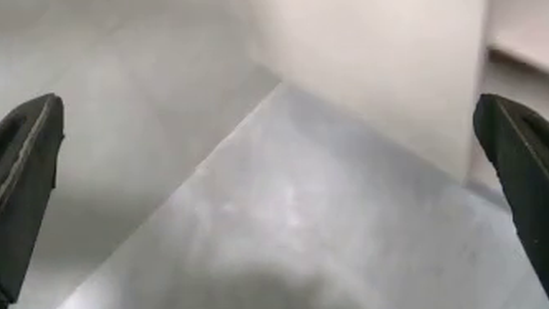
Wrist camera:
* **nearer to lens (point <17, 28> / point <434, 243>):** point <17, 28>
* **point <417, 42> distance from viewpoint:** 0.513 m
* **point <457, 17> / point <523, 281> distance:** 0.521 m
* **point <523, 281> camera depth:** 0.822 m
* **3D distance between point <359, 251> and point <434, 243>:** 0.119 m
